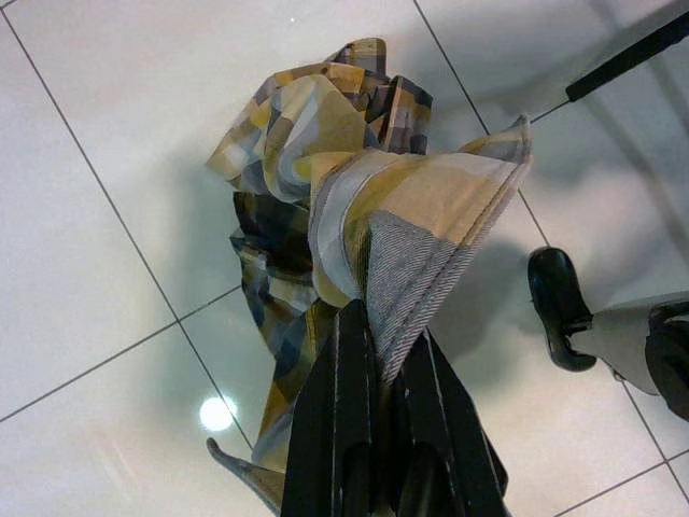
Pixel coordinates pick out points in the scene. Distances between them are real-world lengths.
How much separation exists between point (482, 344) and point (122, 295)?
1.966 ft

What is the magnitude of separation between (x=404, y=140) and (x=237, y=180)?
0.870ft

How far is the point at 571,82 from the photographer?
2.209ft

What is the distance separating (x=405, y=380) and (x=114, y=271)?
0.77 meters

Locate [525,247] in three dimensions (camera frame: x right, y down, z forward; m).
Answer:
(0.279, -0.019, 0.686)

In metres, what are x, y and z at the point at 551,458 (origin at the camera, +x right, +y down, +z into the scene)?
(0.324, 0.318, 0.693)

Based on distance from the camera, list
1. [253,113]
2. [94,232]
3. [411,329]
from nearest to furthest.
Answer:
[411,329] → [253,113] → [94,232]

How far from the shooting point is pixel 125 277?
0.72 metres

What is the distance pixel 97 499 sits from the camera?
74.5cm

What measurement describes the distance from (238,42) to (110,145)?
0.27 meters

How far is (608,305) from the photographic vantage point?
26.81 inches

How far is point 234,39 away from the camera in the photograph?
2.243ft

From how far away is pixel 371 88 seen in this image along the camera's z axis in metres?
0.66

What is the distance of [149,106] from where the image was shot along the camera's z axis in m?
0.70

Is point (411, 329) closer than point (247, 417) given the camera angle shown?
Yes

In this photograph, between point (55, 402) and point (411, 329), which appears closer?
point (411, 329)

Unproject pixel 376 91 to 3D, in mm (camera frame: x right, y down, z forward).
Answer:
(41, -251, 648)

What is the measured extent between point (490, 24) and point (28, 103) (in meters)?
0.76

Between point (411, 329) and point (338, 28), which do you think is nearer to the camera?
point (411, 329)

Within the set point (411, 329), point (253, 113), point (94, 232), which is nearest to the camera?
point (411, 329)

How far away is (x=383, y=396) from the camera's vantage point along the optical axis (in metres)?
0.07

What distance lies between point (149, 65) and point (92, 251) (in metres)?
0.32

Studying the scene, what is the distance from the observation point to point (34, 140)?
0.71 m
